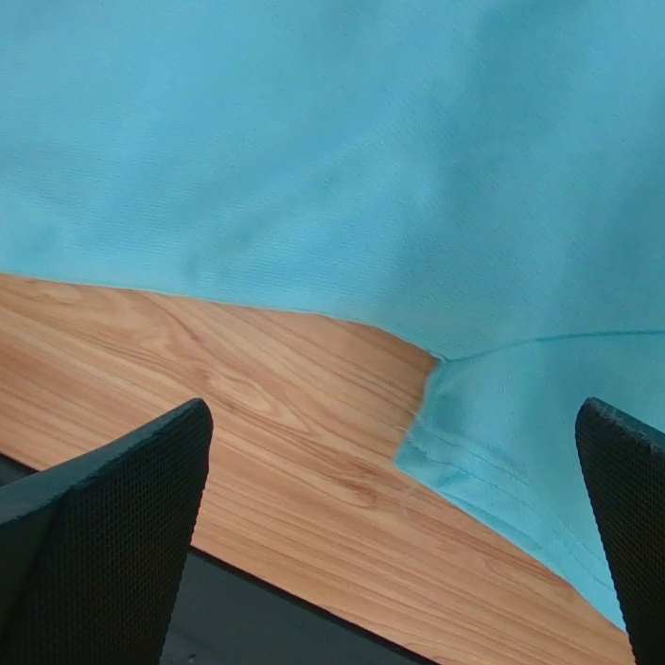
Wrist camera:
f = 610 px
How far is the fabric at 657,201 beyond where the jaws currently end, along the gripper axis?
About 6.1cm.
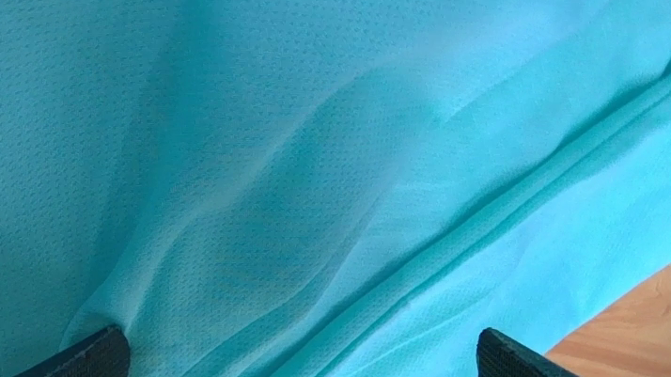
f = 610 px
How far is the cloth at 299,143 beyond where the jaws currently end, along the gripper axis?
About 3.4cm.
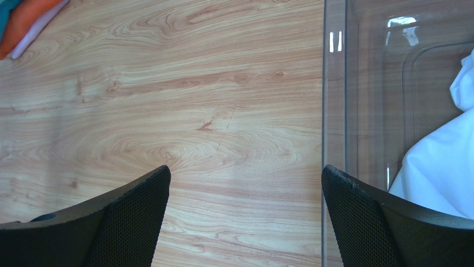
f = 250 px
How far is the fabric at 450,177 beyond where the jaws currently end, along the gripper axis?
About 2.0cm.
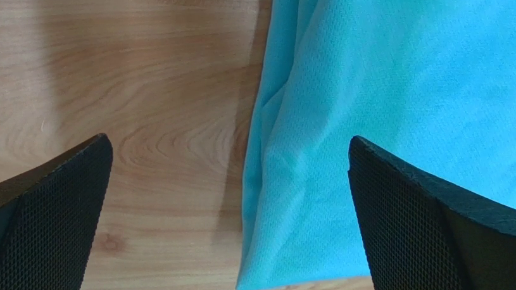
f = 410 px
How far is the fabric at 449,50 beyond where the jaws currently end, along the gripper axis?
About 3.9cm.
